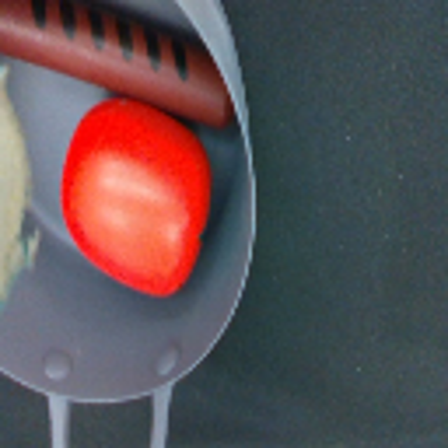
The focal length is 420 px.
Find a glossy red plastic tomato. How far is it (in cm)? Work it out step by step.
Position in the image: (138, 194)
Edges: (64, 178), (207, 214)
Size in the image = √((207 - 64)² + (214 - 178)²) = 147 px
Real size ≈ 5.5 cm
Distance = focal length × real size / size in the image = 420 × 5.5 / 147 = 15.7 cm
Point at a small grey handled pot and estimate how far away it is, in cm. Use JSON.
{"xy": [208, 334], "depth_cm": 16.8}
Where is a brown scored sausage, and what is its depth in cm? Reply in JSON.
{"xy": [131, 61], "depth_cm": 16.9}
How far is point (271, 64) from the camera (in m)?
0.17
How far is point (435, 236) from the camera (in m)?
0.20
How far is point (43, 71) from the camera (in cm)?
18.4
